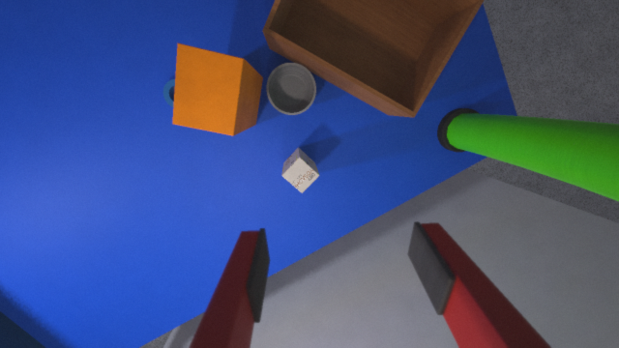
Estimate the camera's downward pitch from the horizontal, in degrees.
74°
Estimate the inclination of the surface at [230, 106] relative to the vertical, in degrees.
90°
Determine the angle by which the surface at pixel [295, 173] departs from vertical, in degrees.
90°
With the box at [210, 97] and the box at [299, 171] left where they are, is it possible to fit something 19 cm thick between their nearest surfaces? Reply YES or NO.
NO
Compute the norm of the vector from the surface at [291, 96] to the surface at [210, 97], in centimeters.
21 cm
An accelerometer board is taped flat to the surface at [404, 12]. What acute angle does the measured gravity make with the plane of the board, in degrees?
90°
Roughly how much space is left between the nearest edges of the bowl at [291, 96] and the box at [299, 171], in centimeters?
7 cm
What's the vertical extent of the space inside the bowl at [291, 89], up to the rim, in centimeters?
4 cm
